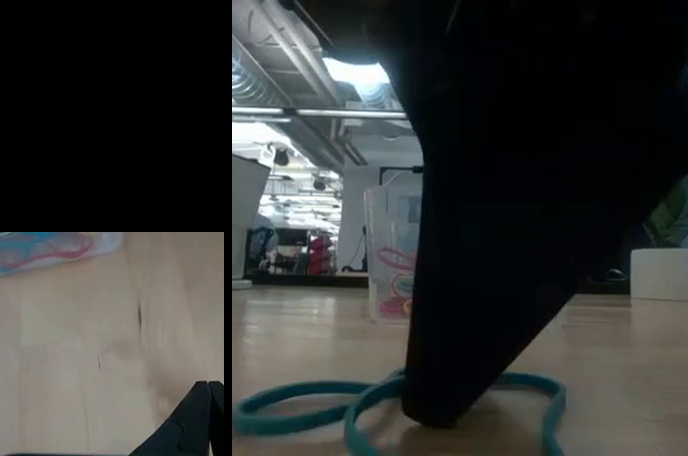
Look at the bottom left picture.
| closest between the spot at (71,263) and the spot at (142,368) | spot at (142,368) |
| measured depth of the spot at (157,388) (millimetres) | 218 |
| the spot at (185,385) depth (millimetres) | 215 |
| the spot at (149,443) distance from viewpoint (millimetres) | 61 |
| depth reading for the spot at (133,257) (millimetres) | 269 |
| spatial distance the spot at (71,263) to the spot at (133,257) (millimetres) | 56 |
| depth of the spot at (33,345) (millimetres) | 249 |
